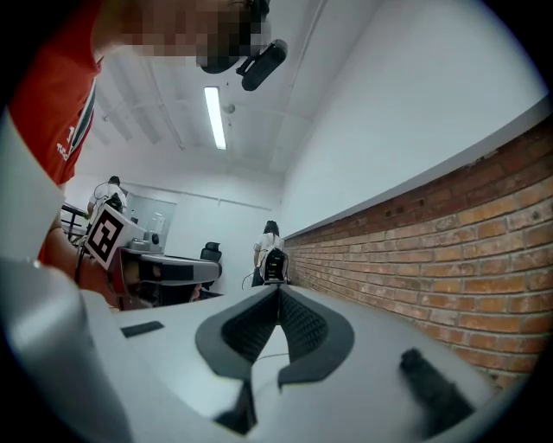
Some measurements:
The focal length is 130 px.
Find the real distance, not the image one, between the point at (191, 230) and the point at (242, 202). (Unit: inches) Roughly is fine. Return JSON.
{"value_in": 52}

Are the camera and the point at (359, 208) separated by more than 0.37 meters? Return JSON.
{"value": true}

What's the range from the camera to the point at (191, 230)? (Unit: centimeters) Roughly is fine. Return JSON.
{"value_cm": 257}

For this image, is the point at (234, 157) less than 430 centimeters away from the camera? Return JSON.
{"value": true}

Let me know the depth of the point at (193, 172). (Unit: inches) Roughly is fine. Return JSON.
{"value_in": 113}

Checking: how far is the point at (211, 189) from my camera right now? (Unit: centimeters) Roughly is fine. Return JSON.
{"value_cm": 288}

